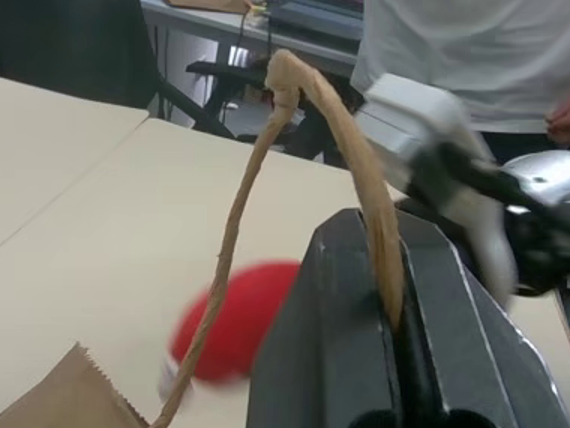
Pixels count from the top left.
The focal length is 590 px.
Query: What depth does the camera see the spot at (369, 314) at?
Result: Approximately 65 mm.
Query: quick q: the spot at (497, 74) farther from cam than the spot at (564, 191)? Yes or no?
Result: Yes
Query: Measured from the camera, is the spot at (510, 368) farther than the spot at (513, 24)? Yes or no?
Result: No
Query: Quick one: depth of the spot at (432, 334)?
Result: It's 63 mm away.
Query: Report the point-to-point distance between the spot at (369, 314) and the spot at (510, 368).
Result: Approximately 16 mm.
Query: At what distance from the camera does the spot at (527, 352) appear?
Result: I'd estimate 64 mm.
